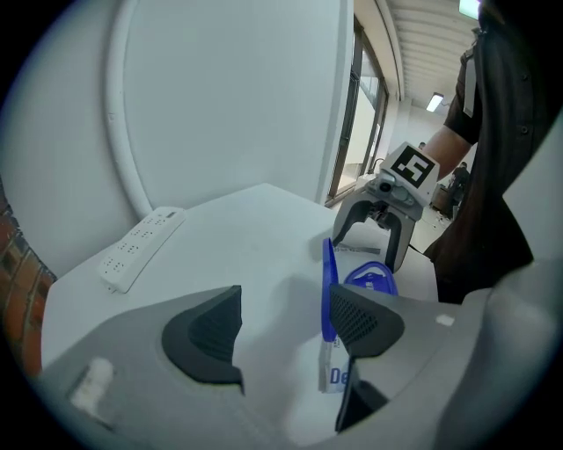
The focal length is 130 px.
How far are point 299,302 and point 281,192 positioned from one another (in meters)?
0.355

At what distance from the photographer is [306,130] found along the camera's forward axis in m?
0.553

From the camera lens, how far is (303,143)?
0.584 m

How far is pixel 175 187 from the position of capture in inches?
11.69

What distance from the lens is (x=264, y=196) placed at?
0.418 metres

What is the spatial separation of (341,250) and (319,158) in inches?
26.89

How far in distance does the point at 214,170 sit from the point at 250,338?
41.3cm

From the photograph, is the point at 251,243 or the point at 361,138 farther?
the point at 361,138

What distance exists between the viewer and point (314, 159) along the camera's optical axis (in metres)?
0.715

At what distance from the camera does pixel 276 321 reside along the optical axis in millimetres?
141

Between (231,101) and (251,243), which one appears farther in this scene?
(231,101)

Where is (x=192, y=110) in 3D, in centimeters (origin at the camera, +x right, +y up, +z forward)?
(-22.9, 27.6, 23.2)

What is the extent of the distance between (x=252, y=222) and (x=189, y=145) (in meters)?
0.267

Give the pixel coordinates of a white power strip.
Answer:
(142, 246)

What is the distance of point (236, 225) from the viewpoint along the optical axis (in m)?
0.289

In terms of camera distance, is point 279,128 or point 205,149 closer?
point 205,149

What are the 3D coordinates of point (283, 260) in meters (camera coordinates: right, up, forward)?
(-0.001, -0.069, 0.224)

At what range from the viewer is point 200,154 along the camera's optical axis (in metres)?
0.307
